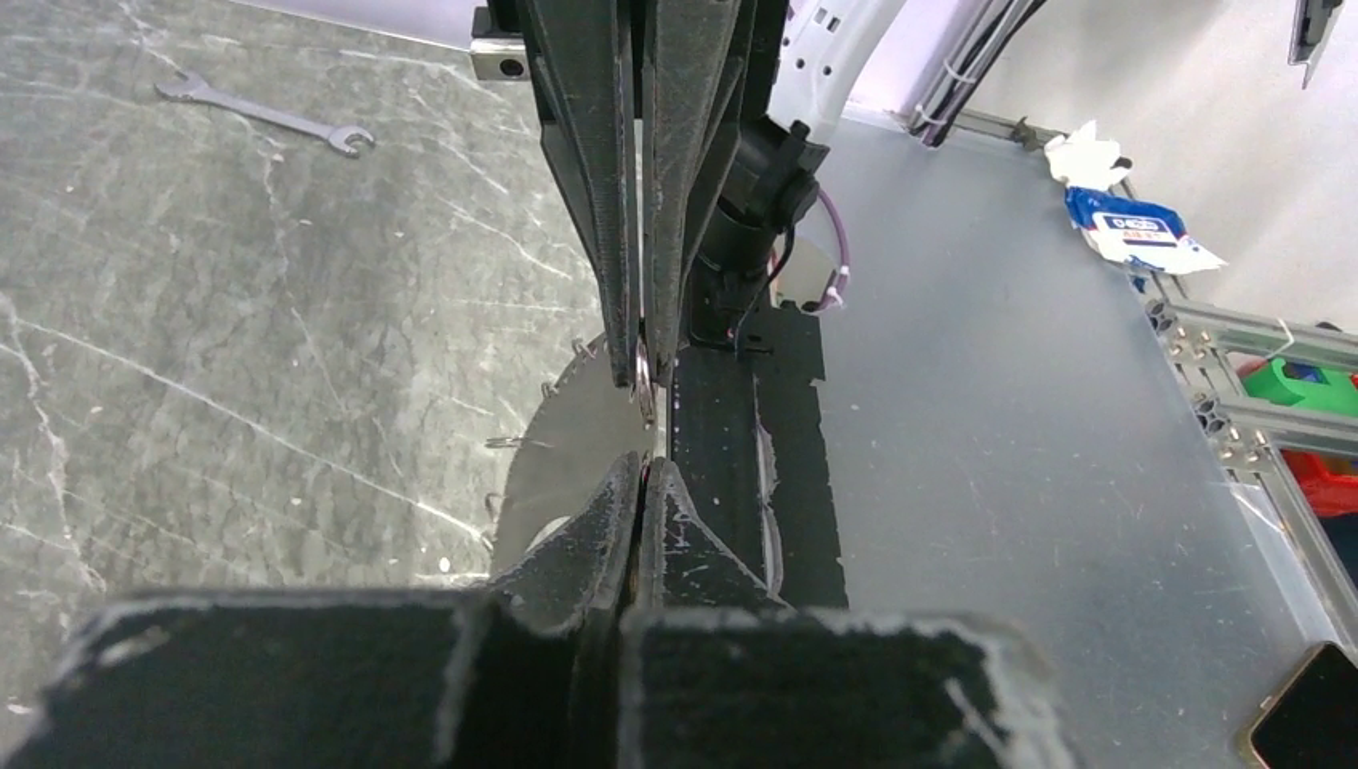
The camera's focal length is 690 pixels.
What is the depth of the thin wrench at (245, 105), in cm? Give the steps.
Actual size: about 15.1 cm
Opposite edges: (173, 83), (355, 141)
Size in pixels = sqrt((355 - 173)^2 + (141 - 83)^2) = 191 px
Depth = focal length * actual size / size in pixels = 690 * 15.1 / 191 = 54.5 cm
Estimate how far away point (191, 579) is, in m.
0.368
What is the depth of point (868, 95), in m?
0.783
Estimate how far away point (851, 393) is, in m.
0.550
